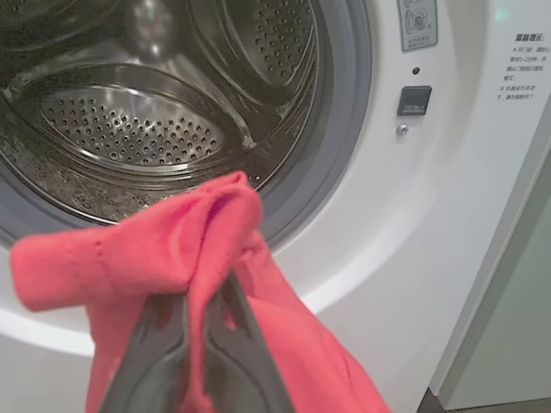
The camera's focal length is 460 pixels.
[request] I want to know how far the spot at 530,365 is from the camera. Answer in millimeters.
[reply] 586
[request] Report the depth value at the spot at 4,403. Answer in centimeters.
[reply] 45.2
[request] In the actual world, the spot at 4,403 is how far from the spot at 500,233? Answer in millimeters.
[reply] 537
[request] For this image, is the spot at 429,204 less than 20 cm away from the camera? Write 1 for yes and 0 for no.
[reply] 0
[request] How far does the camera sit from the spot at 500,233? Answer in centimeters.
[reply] 47.0
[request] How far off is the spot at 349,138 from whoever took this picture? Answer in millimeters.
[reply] 373
